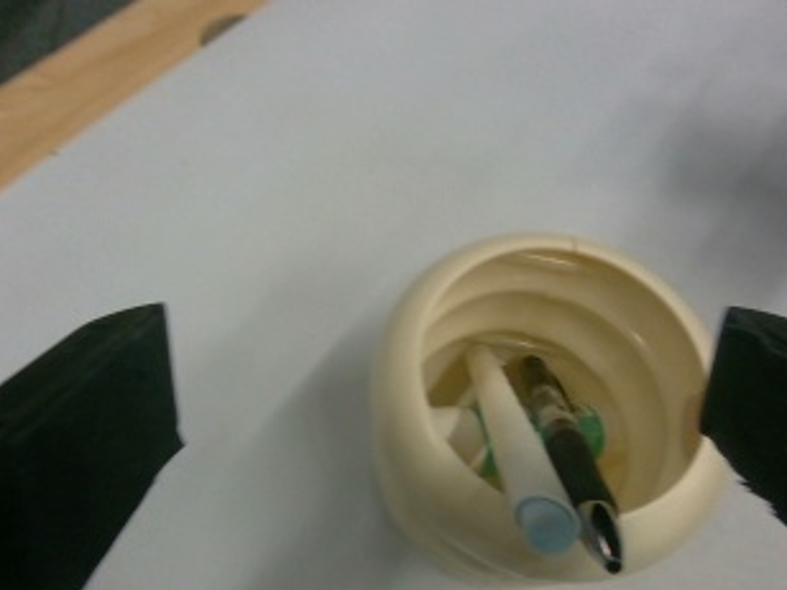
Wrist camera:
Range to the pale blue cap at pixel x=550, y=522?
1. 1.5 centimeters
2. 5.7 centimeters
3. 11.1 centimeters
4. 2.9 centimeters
3.
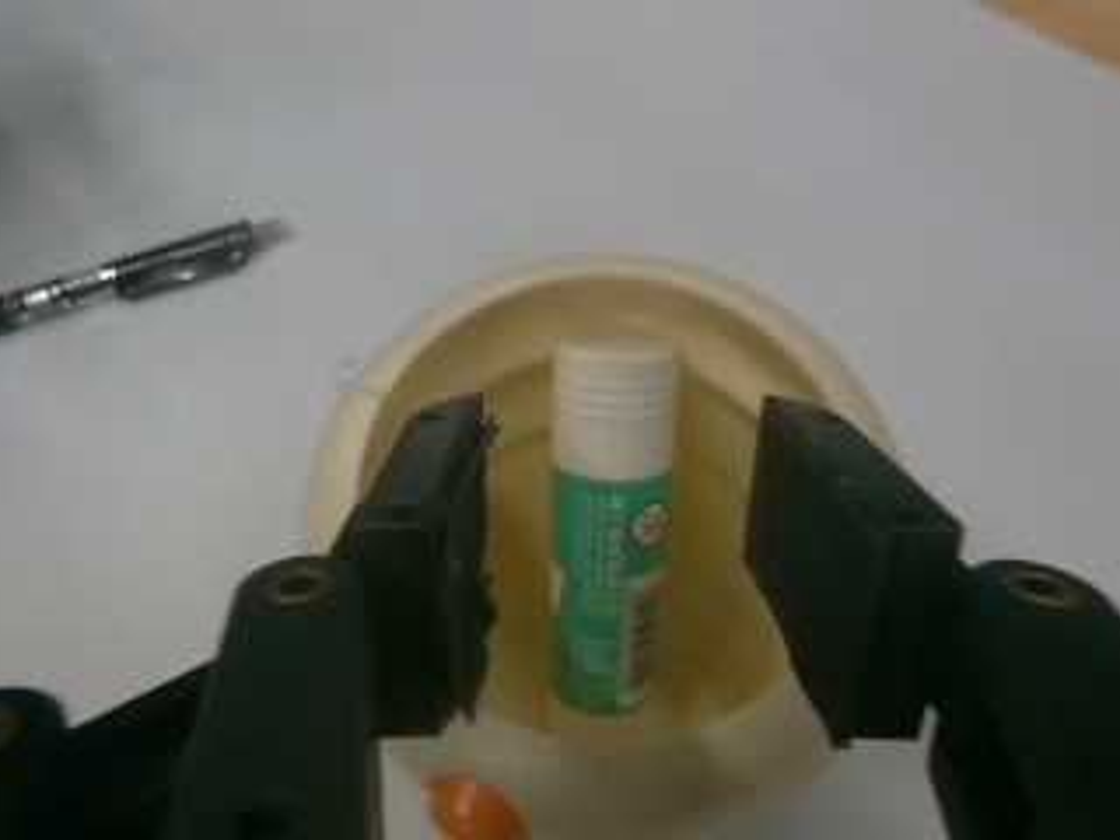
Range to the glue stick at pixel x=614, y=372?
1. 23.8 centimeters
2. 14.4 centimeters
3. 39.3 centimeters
2.
